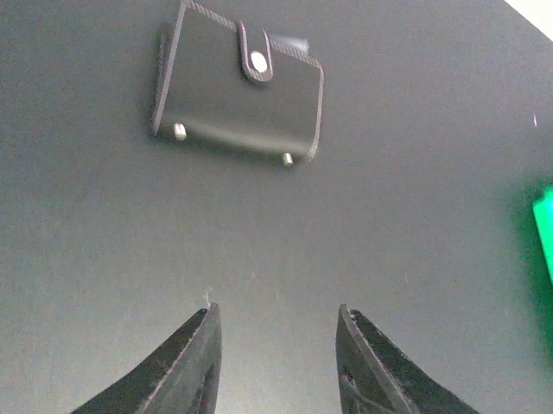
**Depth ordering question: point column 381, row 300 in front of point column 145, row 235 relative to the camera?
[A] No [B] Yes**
[A]

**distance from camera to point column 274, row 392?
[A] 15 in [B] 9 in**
[B]

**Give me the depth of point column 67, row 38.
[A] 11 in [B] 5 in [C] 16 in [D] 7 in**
[D]

